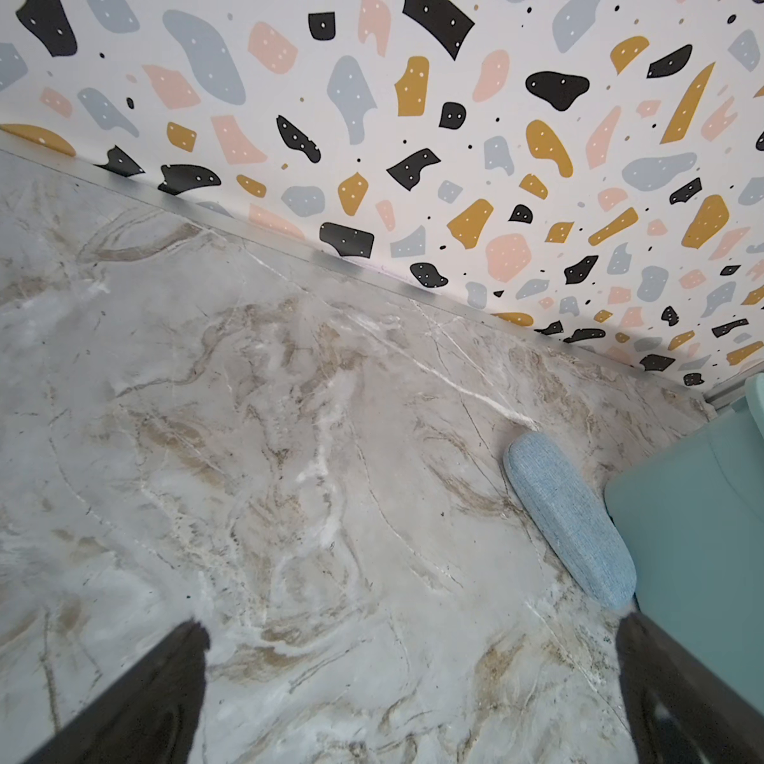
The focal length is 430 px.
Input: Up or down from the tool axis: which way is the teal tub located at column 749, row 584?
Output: Down.
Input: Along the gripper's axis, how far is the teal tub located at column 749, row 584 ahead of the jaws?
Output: Around 157 mm.
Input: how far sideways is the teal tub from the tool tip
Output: Right by 247 mm.
